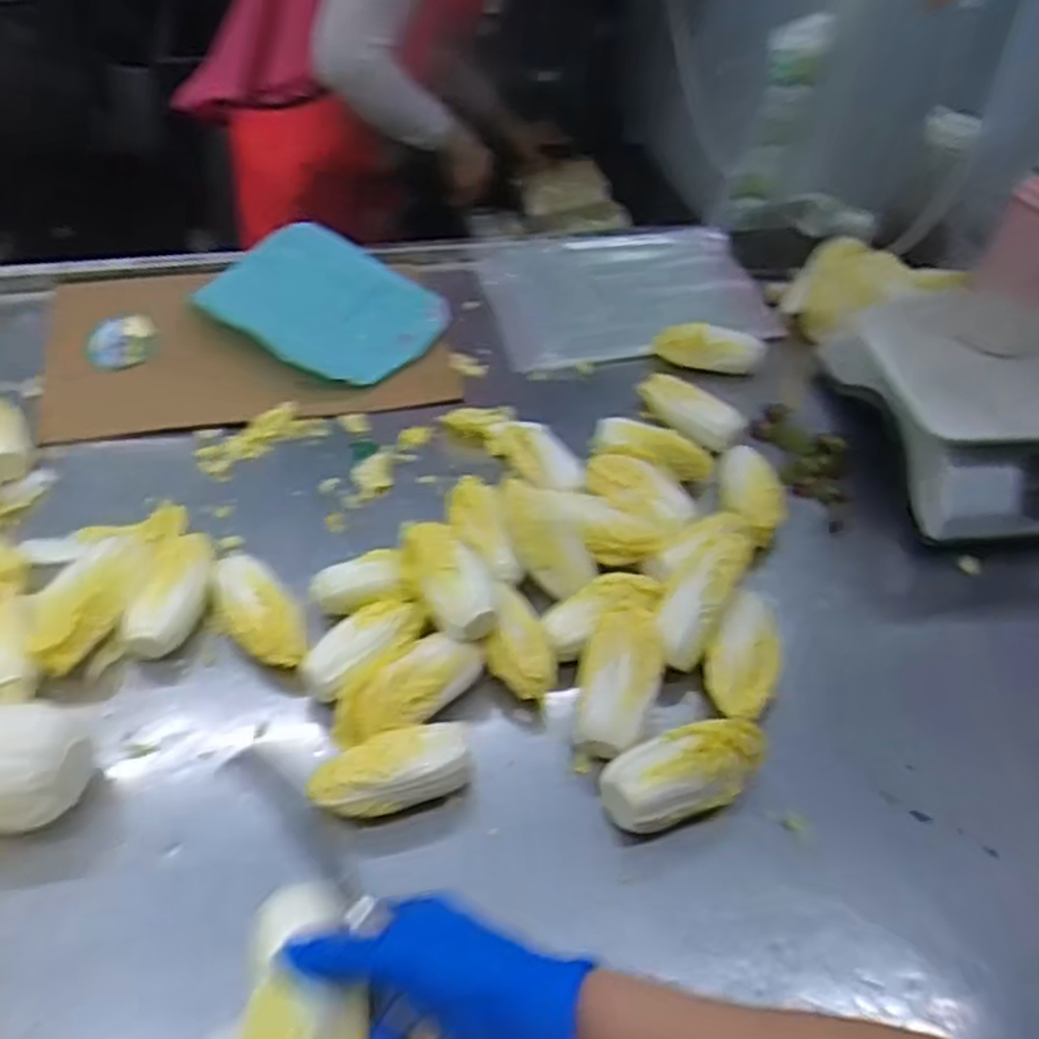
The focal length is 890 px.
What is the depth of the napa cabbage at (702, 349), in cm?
98.2
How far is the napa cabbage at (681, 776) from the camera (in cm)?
62.1
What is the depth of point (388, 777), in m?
0.59
